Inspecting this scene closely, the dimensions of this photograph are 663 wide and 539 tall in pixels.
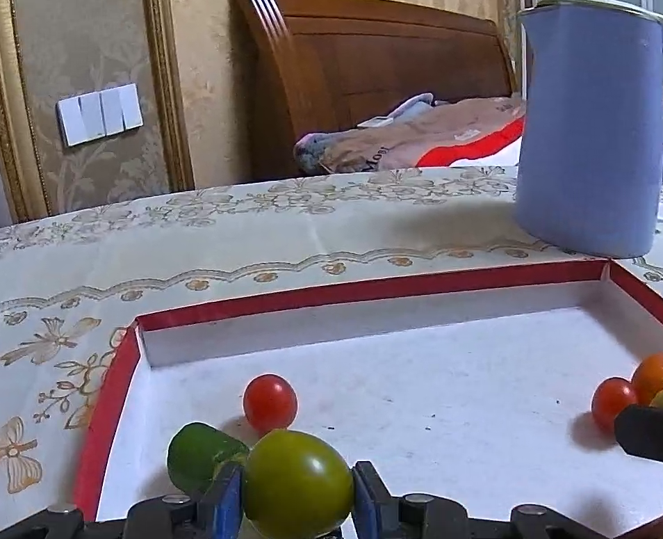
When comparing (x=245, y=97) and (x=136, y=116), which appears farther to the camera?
(x=245, y=97)

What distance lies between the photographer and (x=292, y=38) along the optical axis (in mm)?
1209

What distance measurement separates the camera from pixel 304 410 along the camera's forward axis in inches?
9.96

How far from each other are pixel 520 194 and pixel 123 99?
0.766 meters

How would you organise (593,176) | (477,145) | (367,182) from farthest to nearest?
(477,145), (367,182), (593,176)

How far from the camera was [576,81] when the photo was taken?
397mm

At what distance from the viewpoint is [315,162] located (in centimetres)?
116.9

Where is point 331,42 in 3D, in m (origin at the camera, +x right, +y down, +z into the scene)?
(0.007, -0.626, 1.339)

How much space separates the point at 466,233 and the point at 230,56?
928 mm

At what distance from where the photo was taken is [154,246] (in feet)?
1.540

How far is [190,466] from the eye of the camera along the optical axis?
189 millimetres

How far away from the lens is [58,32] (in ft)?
2.546

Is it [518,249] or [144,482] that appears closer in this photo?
[144,482]

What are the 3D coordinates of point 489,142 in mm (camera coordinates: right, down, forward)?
(426, -350, 1342)

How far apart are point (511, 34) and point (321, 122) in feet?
6.589

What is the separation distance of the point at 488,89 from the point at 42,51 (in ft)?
6.395

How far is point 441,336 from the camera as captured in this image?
0.306 metres

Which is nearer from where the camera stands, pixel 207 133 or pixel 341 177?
pixel 341 177

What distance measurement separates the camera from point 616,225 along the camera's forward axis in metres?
0.419

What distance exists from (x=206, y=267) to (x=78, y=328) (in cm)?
12.1

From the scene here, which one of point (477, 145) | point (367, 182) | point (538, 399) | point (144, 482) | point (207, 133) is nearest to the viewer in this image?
point (144, 482)

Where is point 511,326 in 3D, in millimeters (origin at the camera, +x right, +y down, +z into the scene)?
(114, 33, 313)

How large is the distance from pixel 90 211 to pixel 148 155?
0.447 m
